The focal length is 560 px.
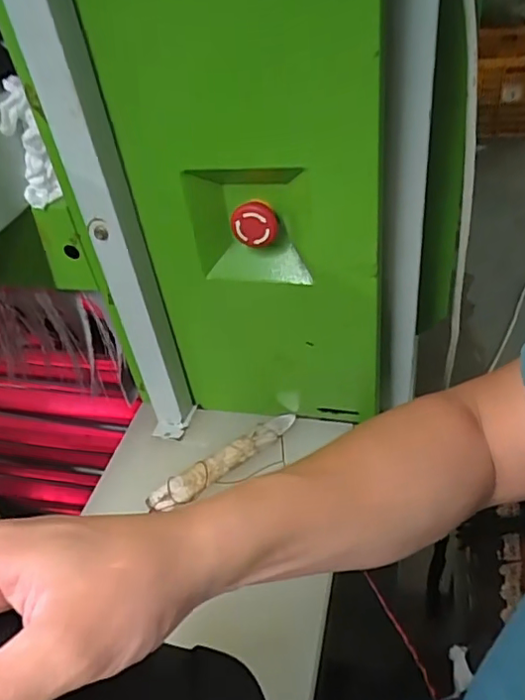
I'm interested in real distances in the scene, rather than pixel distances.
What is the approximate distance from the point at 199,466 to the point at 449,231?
1.067ft

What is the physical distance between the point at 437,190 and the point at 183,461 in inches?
13.80

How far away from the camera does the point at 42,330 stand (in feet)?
2.018

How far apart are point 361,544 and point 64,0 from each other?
1.308 feet

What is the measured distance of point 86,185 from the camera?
0.419 metres

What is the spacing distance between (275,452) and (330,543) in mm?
238

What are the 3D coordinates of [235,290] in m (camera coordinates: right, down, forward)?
(-0.024, -0.053, 0.492)

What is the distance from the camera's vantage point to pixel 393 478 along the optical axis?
33.7 centimetres

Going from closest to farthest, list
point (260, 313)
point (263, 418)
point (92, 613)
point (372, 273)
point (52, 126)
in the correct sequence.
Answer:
1. point (92, 613)
2. point (52, 126)
3. point (372, 273)
4. point (260, 313)
5. point (263, 418)

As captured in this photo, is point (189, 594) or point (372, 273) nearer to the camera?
point (189, 594)

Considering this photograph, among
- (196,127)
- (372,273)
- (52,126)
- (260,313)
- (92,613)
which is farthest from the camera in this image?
(260,313)

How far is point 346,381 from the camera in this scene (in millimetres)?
533

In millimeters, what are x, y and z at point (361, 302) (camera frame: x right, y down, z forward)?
(82, -39, 465)

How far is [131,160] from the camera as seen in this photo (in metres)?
0.402

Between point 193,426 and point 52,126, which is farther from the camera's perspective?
point 193,426

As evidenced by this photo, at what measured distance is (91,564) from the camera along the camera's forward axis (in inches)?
8.80

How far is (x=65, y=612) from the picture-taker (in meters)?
0.210

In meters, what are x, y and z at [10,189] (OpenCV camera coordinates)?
(-0.209, -0.133, 0.463)

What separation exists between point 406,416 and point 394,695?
2.264 feet

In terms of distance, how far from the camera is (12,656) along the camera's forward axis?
198 millimetres

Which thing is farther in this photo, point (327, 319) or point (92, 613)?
point (327, 319)

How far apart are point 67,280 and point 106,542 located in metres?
0.351

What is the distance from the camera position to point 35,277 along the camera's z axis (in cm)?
52.9
